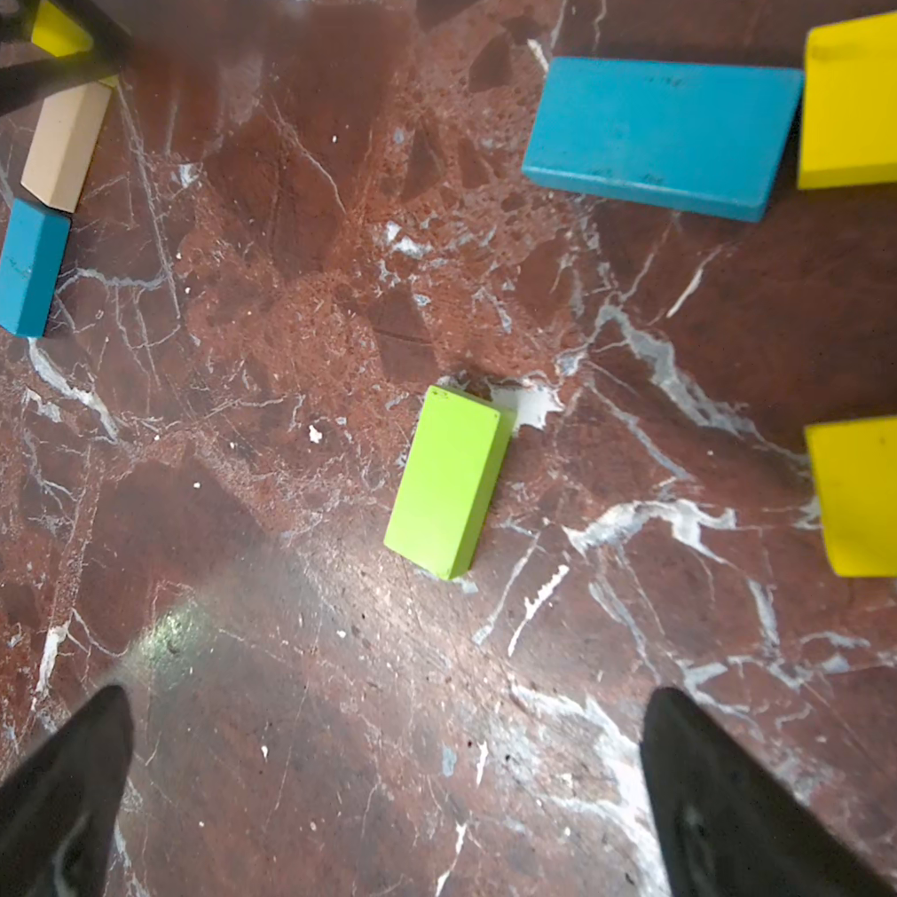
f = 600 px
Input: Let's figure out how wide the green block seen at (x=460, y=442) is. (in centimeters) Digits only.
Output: 2.7
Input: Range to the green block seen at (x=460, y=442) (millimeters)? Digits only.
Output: 176
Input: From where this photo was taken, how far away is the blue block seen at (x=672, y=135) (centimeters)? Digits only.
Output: 14.7
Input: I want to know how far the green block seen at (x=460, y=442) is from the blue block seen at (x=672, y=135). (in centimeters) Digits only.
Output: 9.3
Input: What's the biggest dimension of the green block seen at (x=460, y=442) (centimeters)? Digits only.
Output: 5.0
